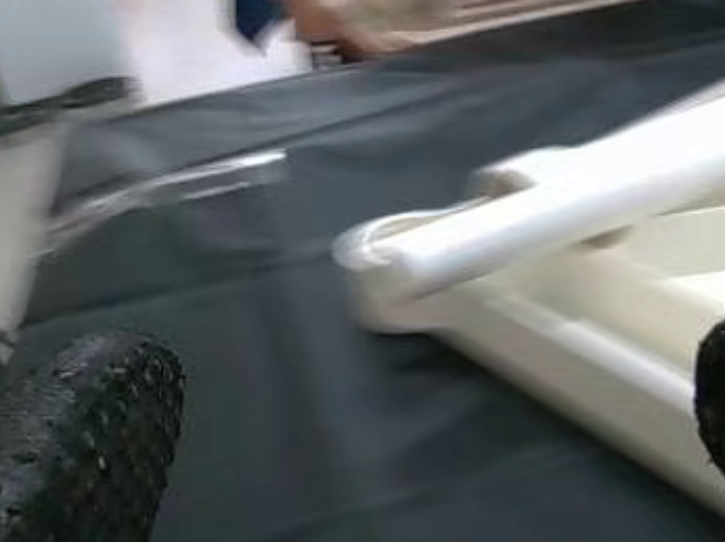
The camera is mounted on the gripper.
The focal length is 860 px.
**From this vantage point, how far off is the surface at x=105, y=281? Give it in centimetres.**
around 53.9 centimetres

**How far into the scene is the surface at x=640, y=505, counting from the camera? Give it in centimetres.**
around 30.3 centimetres

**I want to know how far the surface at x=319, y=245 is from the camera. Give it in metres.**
around 0.546 metres

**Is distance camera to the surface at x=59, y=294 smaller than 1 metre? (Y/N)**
Y

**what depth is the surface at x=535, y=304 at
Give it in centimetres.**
around 38.9 centimetres

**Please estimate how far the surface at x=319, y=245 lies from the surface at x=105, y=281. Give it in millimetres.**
around 137 millimetres

